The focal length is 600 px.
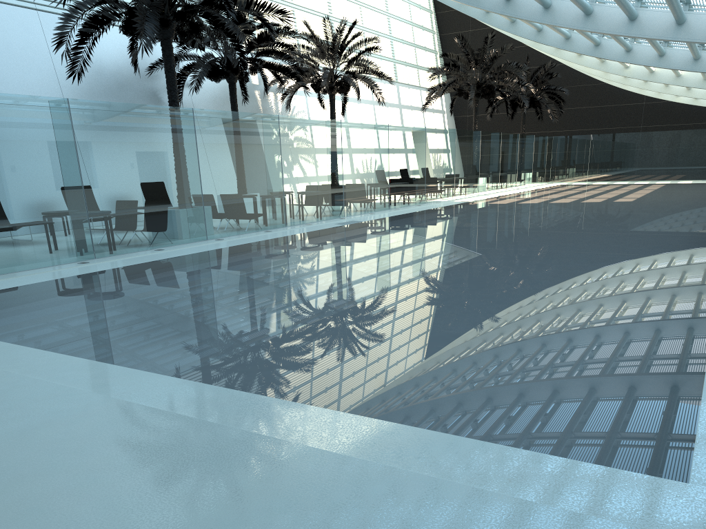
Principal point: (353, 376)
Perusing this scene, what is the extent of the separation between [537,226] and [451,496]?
1265 centimetres

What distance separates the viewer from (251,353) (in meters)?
5.18

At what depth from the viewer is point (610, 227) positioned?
13.4 metres

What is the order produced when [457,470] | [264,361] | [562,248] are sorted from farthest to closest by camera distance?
[562,248], [264,361], [457,470]

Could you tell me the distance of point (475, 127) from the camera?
28.3m

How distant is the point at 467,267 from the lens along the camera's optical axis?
8985mm

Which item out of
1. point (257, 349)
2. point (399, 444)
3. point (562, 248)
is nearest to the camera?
point (399, 444)

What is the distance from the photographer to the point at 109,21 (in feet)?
41.9

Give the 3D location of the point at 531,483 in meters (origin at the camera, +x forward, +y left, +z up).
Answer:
(2.92, -0.87, -0.52)

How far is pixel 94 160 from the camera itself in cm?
1051

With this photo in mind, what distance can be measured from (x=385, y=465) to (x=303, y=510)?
560 millimetres

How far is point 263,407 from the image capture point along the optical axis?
13.1 feet

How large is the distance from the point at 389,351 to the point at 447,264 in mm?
4588

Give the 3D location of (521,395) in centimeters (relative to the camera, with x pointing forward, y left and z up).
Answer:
(407, -114, -13)

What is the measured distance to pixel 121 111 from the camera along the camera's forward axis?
10.8 meters

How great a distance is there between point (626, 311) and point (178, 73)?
18165 mm

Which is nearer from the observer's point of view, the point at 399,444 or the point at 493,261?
the point at 399,444

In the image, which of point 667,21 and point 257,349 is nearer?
point 257,349

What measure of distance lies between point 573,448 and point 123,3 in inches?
562

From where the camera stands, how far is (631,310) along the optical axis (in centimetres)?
620

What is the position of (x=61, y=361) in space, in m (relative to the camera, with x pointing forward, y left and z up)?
(5.12, 2.49, 0.13)

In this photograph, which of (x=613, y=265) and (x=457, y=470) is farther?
(x=613, y=265)

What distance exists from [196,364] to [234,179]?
9740mm
